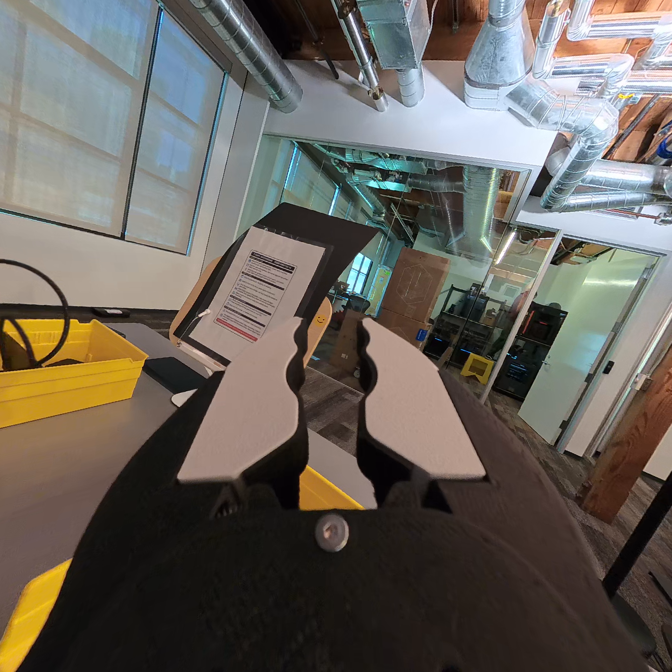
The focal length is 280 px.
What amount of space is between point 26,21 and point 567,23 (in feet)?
11.300

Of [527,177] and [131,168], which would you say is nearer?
[527,177]

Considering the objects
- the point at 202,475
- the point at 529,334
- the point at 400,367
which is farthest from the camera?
the point at 529,334

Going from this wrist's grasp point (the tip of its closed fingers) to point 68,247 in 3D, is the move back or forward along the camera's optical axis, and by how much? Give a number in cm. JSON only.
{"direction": "forward", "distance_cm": 231.7}

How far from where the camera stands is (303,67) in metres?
3.057

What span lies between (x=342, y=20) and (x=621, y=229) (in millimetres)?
3338

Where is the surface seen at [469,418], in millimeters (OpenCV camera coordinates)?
(37, 23, 77)

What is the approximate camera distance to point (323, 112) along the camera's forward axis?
2994 mm

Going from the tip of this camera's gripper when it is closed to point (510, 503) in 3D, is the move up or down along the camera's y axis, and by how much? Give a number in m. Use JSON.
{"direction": "down", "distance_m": 0.041}

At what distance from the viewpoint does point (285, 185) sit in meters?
4.505

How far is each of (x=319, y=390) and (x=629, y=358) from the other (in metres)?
3.353

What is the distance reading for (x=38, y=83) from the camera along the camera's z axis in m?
2.034

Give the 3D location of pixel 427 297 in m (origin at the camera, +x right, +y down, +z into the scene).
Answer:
(0.984, -0.414, 3.042)

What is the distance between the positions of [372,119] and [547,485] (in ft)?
11.437

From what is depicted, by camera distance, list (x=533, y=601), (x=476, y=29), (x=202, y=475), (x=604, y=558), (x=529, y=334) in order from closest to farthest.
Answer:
(x=533, y=601) < (x=202, y=475) < (x=604, y=558) < (x=476, y=29) < (x=529, y=334)

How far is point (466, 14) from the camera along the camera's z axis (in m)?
2.344

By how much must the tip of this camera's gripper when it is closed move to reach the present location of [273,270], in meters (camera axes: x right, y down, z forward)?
(-0.129, -0.131, 0.442)

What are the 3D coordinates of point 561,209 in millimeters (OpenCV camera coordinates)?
(2270, -1267, 2832)

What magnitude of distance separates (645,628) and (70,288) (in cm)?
436.5

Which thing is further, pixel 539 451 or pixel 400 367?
pixel 539 451

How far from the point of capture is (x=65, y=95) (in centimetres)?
216.2

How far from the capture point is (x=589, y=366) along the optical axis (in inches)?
130.36

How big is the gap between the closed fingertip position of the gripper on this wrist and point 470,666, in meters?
0.121

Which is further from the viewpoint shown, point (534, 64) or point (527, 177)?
point (527, 177)

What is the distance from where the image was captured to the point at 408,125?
263.6cm

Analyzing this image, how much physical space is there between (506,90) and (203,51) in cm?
289.4

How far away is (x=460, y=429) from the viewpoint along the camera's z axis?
7.4cm
